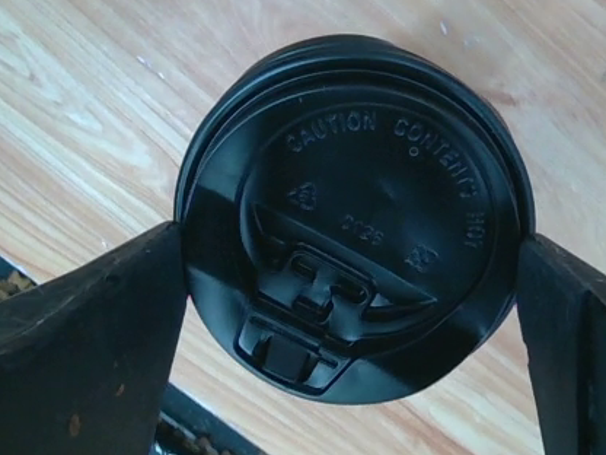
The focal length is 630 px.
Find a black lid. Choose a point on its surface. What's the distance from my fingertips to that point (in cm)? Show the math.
Where the fingertips would meet: at (350, 238), depth ≈ 14.9 cm
Black lid: at (353, 191), depth ≈ 13.8 cm
Ahead = object depth - fingertip depth = 13.8 - 14.9 = -1.1 cm
Right of the fingertips ≈ 0.1 cm
Down from the fingertips ≈ -1.2 cm
Straight-line distance = √(ahead² + right² + down²) = √((-1.1)² + 0.1² + (-1.2)²) = 1.6 cm
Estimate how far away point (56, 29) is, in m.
0.258
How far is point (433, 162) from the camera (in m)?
0.136
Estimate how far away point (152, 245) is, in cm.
12.8
